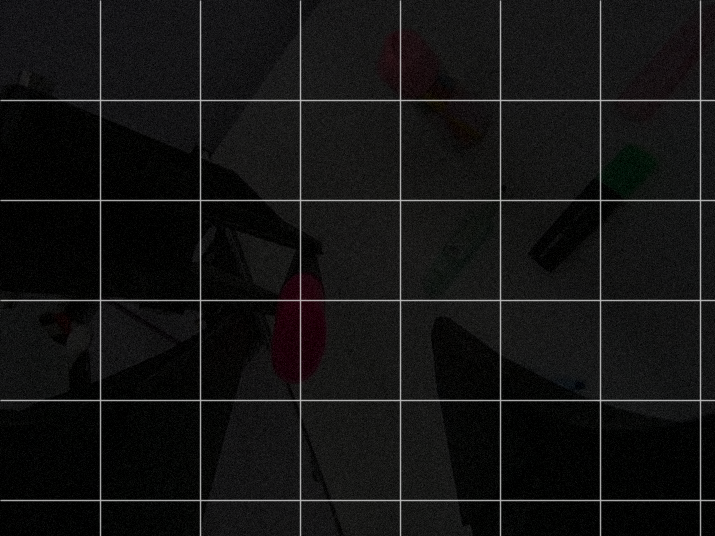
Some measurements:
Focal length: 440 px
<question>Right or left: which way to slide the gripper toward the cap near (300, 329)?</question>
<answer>left</answer>
